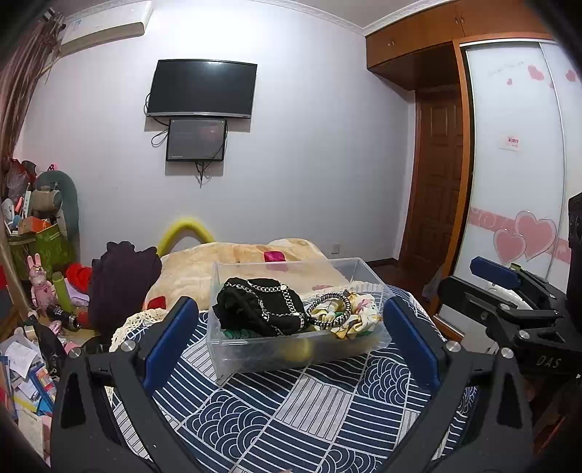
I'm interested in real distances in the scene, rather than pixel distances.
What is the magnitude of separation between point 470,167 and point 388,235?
1379 mm

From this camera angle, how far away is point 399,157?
6.728 feet

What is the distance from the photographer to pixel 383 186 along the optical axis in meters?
2.057

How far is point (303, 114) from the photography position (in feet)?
5.060

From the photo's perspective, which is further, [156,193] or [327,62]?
[327,62]

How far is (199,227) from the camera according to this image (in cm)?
147.1

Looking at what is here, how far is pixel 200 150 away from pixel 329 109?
1.075 meters

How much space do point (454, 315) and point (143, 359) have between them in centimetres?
163.2

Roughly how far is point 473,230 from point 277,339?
1.369 meters

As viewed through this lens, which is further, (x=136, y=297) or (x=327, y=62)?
(x=327, y=62)

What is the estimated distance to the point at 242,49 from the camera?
1.203 metres

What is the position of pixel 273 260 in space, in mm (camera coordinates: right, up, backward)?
(-67, -93, -834)

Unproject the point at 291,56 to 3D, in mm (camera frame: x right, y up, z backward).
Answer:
(0, 1411, -1351)

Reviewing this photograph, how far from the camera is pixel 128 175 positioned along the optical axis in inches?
46.47

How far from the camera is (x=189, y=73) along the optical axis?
1.080 meters

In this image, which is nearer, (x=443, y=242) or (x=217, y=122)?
(x=217, y=122)

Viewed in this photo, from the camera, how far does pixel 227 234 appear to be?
1.597 m
